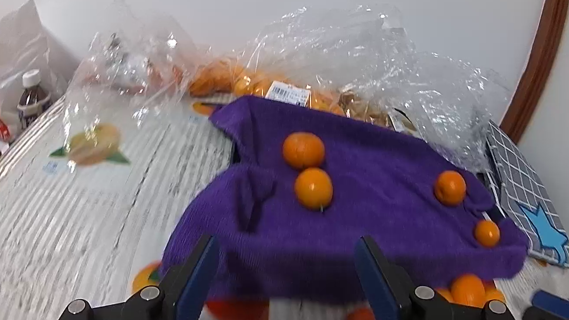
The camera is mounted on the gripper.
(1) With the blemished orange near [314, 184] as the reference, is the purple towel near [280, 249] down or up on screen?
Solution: down
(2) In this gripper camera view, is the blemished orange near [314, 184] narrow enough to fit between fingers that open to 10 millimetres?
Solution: no
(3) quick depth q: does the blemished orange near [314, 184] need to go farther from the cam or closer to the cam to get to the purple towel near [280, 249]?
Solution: closer
